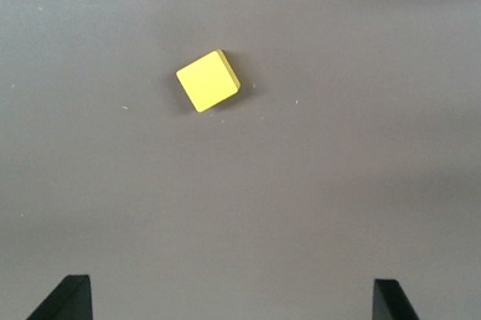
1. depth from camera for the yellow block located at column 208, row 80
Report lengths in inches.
Roughly 19.7 in.
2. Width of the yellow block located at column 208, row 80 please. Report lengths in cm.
Roughly 5.2 cm.
